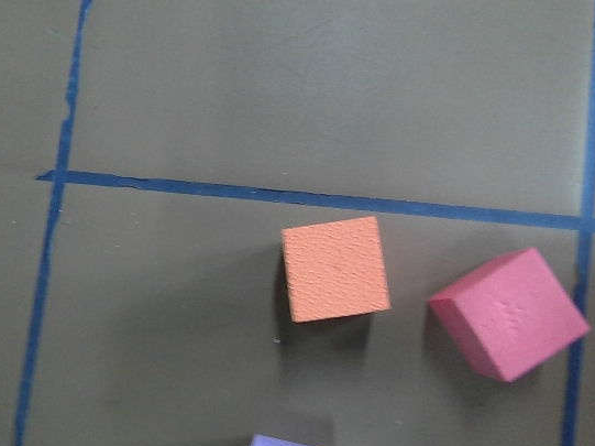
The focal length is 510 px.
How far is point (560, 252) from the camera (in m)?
0.369
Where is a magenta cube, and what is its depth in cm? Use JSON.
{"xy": [509, 314], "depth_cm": 31.3}
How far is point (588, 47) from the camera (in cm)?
37.8
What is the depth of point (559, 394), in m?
0.362
